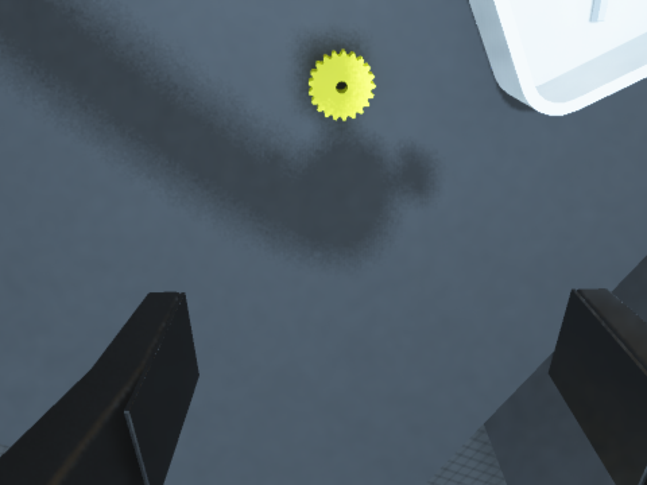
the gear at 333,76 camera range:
307 mm.
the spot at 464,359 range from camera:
450 mm.
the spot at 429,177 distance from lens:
357 mm.
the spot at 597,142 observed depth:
346 mm.
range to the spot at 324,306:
416 mm.
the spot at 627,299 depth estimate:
752 mm.
